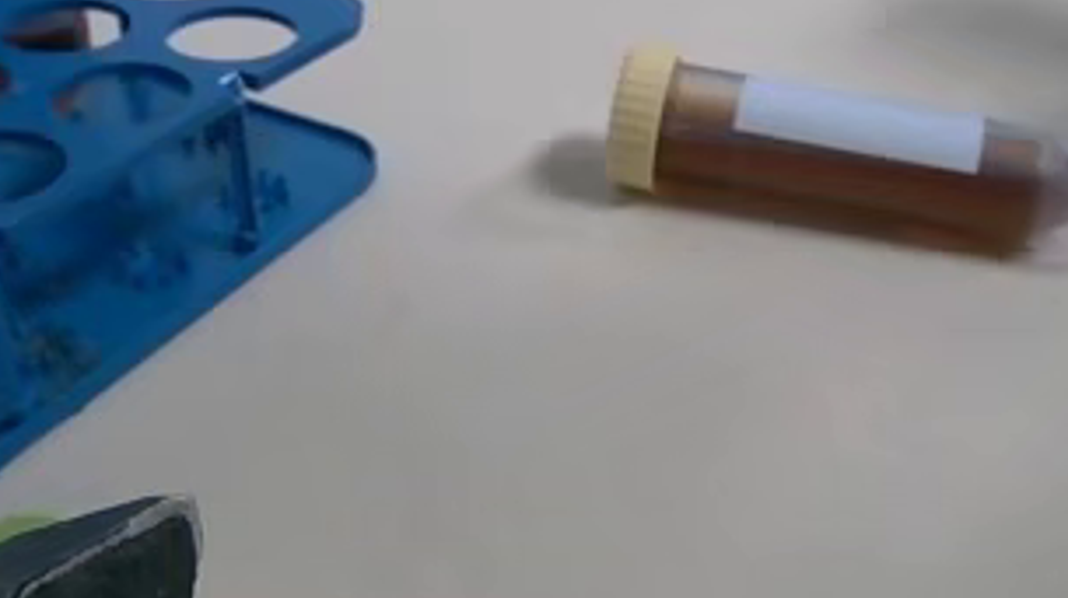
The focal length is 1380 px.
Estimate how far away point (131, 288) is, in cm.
28.9
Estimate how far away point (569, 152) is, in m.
0.343
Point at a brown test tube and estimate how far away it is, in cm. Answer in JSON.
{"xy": [702, 138], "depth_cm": 31.8}
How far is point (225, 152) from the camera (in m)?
0.317
